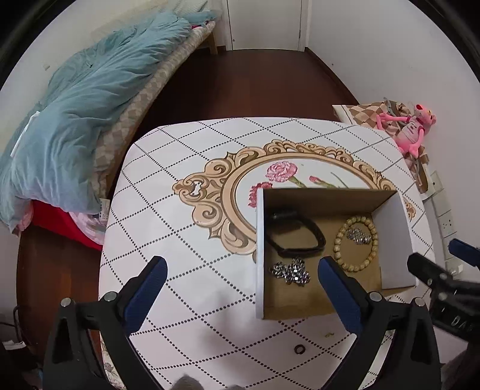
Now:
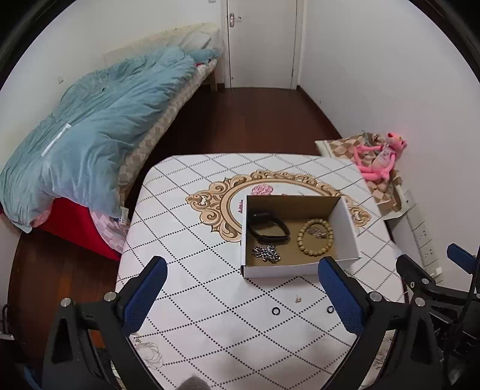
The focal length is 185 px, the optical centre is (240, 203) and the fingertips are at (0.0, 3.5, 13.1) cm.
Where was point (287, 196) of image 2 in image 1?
[325, 191]
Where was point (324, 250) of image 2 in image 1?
[367, 262]
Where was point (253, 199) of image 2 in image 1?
[276, 194]
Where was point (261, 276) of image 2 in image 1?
[283, 307]
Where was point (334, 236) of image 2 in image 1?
[378, 241]
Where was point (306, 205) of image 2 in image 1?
[348, 199]
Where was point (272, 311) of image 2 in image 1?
[294, 349]
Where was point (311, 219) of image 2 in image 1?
[352, 217]
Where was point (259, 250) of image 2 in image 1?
[280, 268]
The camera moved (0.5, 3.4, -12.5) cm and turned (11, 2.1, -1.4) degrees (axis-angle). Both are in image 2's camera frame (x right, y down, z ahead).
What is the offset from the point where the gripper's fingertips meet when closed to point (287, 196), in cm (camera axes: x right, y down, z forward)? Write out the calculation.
Same point in image 1: (325, 191)
Lens distortion: too large to triangulate
Depth by eye ≈ 30.4 cm
Right of the camera ≈ 7.9 cm
Down from the camera ≈ -1.2 cm
Offset = (right, down, depth) - fingertips = (7.9, -1.2, 30.4) - (0.0, 3.5, 13.1) = (7.9, -4.7, 17.3) cm
Is that point where the fingertips would close? no
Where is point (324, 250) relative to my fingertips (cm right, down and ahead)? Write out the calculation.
Same point in image 1: (367, 262)
Lens distortion: too large to triangulate
Depth by eye ≈ 30.4 cm
Right of the camera ≈ 15.3 cm
Down from the camera ≈ 8.4 cm
Offset = (right, down, depth) - fingertips = (15.3, 8.4, 30.4) - (0.0, 3.5, 13.1) = (15.3, 4.9, 17.3) cm
Is that point where the fingertips would close? no
